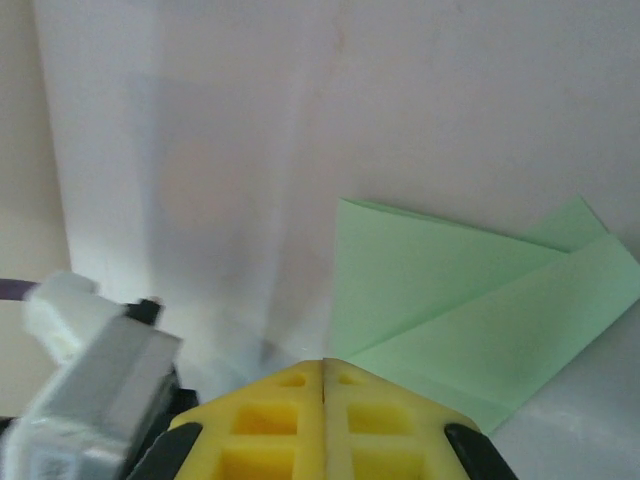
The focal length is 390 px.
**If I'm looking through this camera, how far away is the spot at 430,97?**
Roughly 11.2 cm.

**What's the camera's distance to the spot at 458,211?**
It's roughly 11.0 cm from the lens.

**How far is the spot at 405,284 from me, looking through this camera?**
Its depth is about 12.7 cm.

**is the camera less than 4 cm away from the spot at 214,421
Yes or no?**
no

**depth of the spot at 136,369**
Roughly 11.3 cm.

